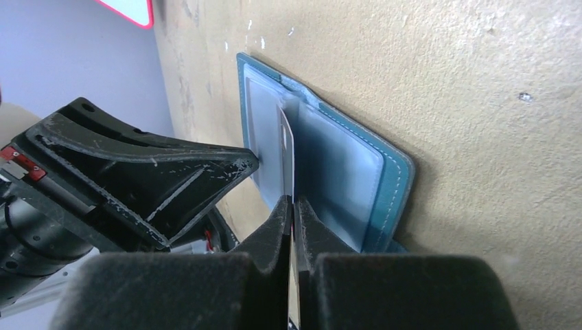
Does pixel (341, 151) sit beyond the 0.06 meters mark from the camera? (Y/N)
Y
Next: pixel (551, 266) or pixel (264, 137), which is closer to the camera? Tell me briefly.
Pixel (551, 266), by the look of it.
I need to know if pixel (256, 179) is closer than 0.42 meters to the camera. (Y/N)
Y
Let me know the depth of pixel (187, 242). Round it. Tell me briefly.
0.46 meters, roughly.
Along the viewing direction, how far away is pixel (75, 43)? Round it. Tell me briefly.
0.54 meters or so.
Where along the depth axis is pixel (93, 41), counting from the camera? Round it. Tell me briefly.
About 0.55 meters.
